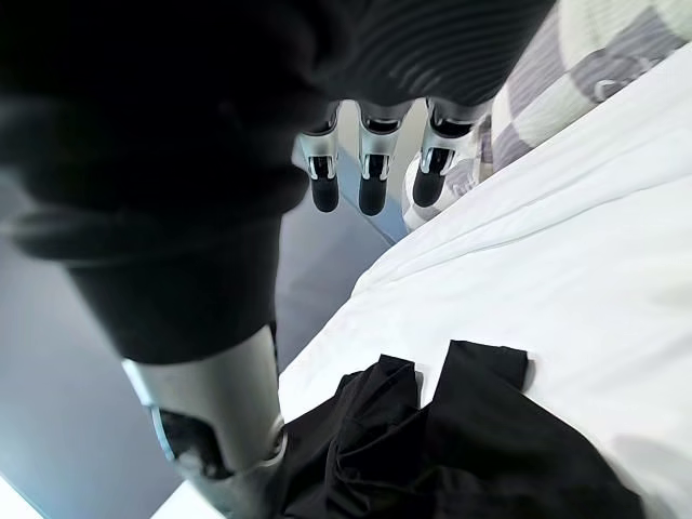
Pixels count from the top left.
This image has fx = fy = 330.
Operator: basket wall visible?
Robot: no
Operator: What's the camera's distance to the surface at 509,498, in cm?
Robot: 13.4
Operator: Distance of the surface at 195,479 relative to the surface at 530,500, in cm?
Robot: 13.0
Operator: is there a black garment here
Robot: yes
